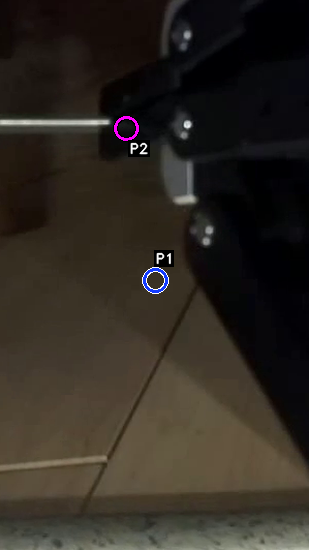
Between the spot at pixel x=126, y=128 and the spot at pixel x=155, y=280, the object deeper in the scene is the spot at pixel x=155, y=280.
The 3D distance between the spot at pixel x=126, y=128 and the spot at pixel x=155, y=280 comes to 62.2 cm.
